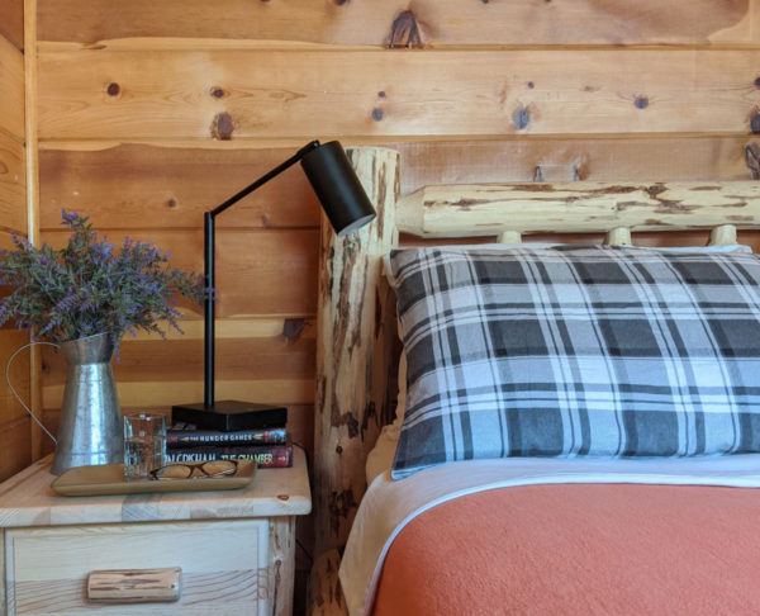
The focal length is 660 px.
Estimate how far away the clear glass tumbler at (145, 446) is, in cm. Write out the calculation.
Edges: (144, 412), (145, 479)
Actual size: about 10.7 cm
Size in the image = sqrt((145 - 144)^2 + (479 - 412)^2) = 67 px
Distance from the camera = focal length * actual size / size in the image = 660 * 10.7 / 67 = 105.4 cm
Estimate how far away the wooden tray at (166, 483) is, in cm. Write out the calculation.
Edges: (51, 482), (255, 474)
Actual size: about 31.3 cm
Size in the image = sqrt((255 - 51)^2 + (482 - 474)^2) = 204 px
Distance from the camera = focal length * actual size / size in the image = 660 * 31.3 / 204 = 101.3 cm
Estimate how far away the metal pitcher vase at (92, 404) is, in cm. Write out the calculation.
Edges: (89, 335), (89, 466)
Actual size: about 22.7 cm
Size in the image = 466 - 335 = 131 px
Distance from the camera = focal length * actual size / size in the image = 660 * 22.7 / 131 = 114.4 cm
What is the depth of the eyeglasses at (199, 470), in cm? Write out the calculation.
Edges: (151, 472), (237, 469)
Actual size: about 13.9 cm
Size in the image = sqrt((237 - 151)^2 + (472 - 469)^2) = 86 px
Distance from the camera = focal length * actual size / size in the image = 660 * 13.9 / 86 = 106.7 cm
